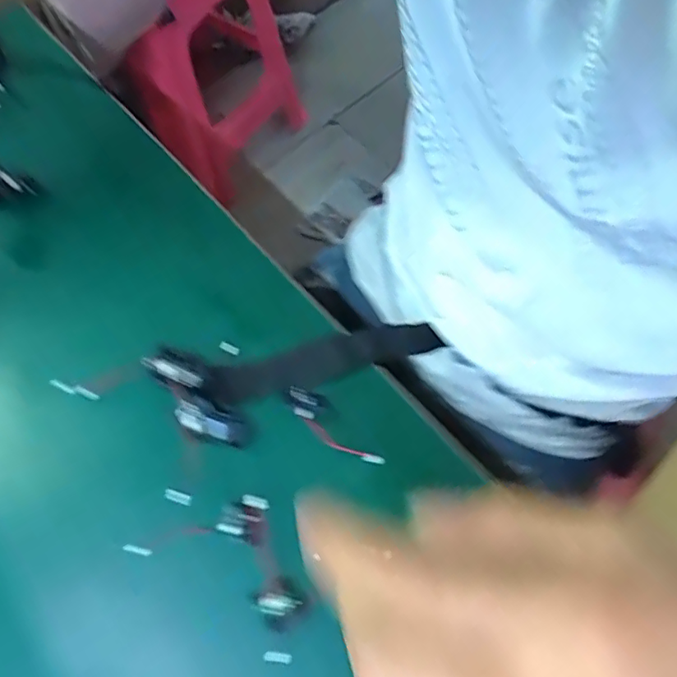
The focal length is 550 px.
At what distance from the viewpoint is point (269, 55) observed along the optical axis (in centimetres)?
116.3

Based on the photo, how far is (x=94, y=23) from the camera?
0.73m

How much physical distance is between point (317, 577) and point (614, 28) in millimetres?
295

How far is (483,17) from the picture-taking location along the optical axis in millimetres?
254

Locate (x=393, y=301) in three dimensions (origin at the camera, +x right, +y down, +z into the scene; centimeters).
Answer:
(4.7, -3.1, 47.1)

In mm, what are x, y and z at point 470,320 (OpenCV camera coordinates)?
(96, -13, 402)

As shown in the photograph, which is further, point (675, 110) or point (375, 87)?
point (375, 87)

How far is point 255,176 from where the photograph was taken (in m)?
1.22

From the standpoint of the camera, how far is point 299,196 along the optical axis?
1.22 metres

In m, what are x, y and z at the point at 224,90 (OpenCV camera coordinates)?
(-0.296, -0.643, 1.431)

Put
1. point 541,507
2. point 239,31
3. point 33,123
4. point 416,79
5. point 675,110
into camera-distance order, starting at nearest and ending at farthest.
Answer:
point 541,507
point 675,110
point 416,79
point 33,123
point 239,31

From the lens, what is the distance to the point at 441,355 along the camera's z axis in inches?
17.28

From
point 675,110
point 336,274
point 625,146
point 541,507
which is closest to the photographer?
point 541,507

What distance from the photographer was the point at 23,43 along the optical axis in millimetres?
388

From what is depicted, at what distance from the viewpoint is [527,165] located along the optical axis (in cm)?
30.2

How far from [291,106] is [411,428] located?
3.962 ft

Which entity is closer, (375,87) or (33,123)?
(33,123)

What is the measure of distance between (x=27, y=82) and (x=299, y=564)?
15.22 inches

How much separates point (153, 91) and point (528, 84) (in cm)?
85.3

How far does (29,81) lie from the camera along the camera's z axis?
40.4cm

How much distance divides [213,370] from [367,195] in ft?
3.31

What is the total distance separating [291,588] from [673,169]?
281 mm
